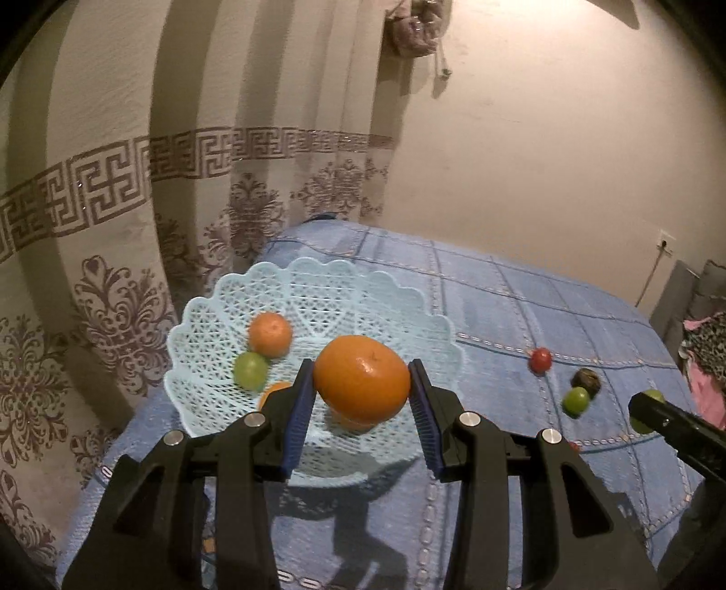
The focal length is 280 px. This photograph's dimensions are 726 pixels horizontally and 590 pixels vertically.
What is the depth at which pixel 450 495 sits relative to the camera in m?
0.150

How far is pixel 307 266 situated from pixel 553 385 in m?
0.296

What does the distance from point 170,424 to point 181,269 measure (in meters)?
0.183

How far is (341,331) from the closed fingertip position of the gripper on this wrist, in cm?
13.7

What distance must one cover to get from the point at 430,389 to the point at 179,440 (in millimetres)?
84

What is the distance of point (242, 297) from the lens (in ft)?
0.782

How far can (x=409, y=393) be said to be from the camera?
0.354 feet

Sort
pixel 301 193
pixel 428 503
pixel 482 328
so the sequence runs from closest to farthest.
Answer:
pixel 428 503 < pixel 482 328 < pixel 301 193

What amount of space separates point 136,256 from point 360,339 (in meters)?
0.169

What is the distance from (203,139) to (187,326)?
0.164 m

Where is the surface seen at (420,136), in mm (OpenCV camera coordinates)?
(232, -627, 939)

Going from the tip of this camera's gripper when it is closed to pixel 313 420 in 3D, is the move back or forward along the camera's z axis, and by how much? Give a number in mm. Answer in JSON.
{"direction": "forward", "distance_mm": 58}

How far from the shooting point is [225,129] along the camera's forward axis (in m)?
0.203

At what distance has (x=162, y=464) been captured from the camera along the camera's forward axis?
0.050 m

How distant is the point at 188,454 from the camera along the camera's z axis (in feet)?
0.191

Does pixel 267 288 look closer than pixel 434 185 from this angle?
Yes

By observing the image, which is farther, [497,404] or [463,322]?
[463,322]

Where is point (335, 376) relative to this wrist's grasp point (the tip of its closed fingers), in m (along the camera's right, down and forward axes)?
(-0.009, -0.006, -0.029)

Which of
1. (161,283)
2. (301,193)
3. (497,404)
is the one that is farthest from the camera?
(301,193)

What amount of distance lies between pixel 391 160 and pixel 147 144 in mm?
1016

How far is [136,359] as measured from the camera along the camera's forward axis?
0.555 feet

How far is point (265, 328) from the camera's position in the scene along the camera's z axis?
0.217m

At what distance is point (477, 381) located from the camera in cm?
24.2

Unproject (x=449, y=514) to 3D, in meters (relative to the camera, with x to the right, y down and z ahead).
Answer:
(0.059, 0.143, 0.137)

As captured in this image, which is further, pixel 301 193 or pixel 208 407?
pixel 301 193

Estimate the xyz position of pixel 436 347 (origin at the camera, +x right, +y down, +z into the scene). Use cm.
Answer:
(6.1, 3.9, 21.5)

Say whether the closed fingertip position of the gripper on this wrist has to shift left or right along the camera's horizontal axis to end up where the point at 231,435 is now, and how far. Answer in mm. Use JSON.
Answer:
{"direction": "left", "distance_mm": 36}
